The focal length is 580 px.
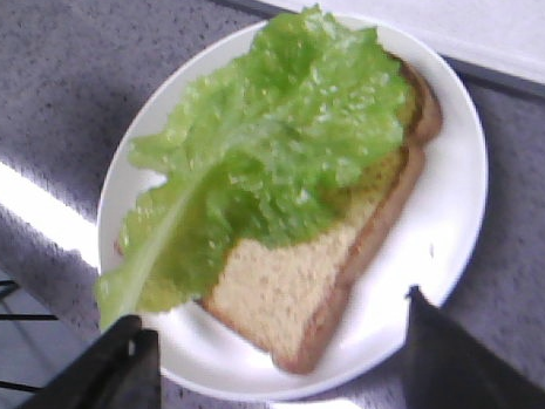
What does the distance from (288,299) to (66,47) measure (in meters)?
0.253

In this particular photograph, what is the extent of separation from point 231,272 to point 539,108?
0.144 meters

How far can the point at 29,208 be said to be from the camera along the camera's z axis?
34.2 cm

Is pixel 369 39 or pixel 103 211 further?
pixel 103 211

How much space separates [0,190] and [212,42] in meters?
0.161

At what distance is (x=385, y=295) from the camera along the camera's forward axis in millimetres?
231

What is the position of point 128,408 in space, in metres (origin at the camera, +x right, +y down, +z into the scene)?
(-0.024, 0.034, 0.096)

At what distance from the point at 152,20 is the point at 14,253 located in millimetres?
162

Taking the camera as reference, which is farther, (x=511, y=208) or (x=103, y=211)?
(x=103, y=211)

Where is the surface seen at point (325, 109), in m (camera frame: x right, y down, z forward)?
(0.021, -0.038, 0.233)

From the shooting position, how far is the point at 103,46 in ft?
1.204

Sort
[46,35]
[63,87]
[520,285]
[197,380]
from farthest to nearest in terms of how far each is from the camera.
[46,35] > [63,87] > [197,380] > [520,285]

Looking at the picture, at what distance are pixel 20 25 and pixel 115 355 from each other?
0.386 m

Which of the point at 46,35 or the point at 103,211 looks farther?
the point at 46,35

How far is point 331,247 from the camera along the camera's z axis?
23.0cm

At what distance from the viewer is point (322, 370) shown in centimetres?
22.3

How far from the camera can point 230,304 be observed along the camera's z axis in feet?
0.790

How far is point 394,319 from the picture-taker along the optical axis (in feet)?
0.729

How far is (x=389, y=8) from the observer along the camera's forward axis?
27.8 centimetres

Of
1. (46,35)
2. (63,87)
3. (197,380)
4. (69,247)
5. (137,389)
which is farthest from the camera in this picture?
(46,35)

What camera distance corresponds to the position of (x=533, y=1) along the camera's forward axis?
0.813 ft

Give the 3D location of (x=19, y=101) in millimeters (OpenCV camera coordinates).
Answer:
(-168, -68, 382)

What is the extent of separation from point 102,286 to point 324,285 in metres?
0.089
